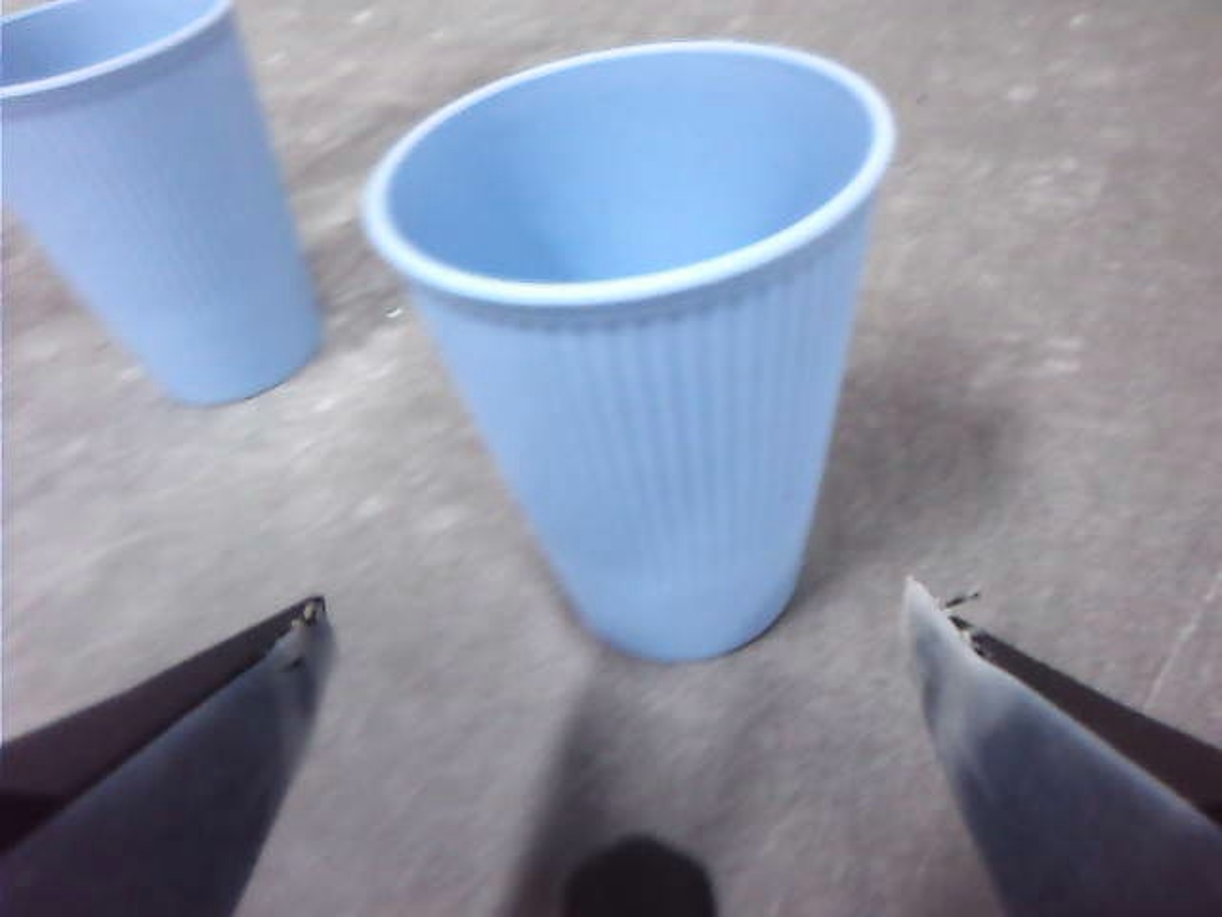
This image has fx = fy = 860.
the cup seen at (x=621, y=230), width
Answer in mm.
72 mm
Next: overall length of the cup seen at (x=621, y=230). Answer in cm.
10 cm
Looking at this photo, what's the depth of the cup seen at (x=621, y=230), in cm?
19 cm
